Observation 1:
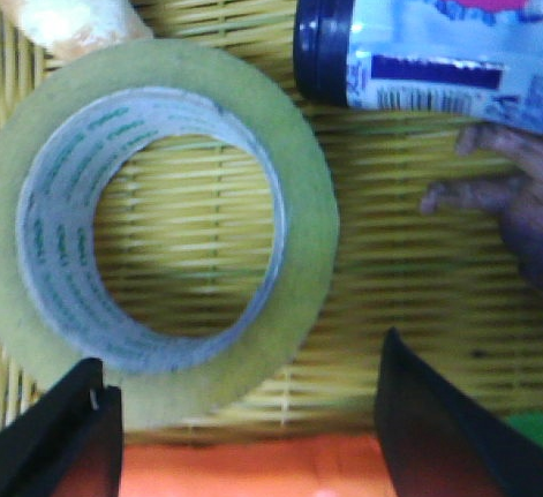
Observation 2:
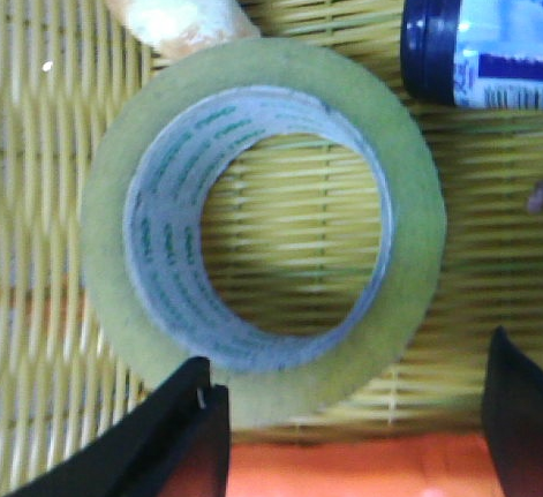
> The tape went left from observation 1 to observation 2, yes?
No
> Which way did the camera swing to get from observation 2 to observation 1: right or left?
Right
